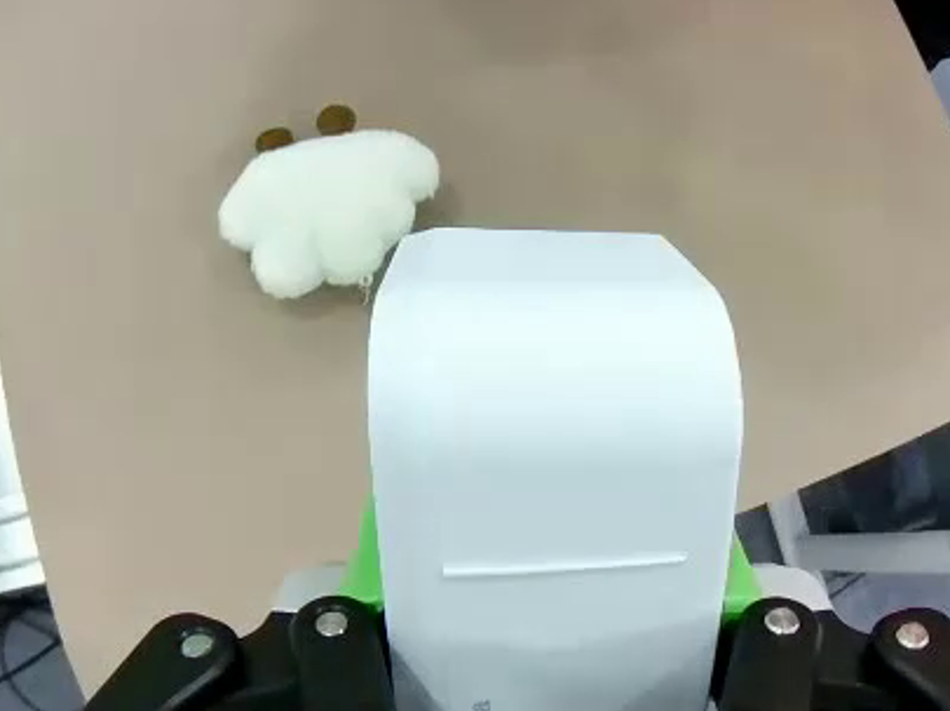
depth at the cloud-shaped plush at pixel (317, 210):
38.2 centimeters
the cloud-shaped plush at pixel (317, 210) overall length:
10.4 centimeters
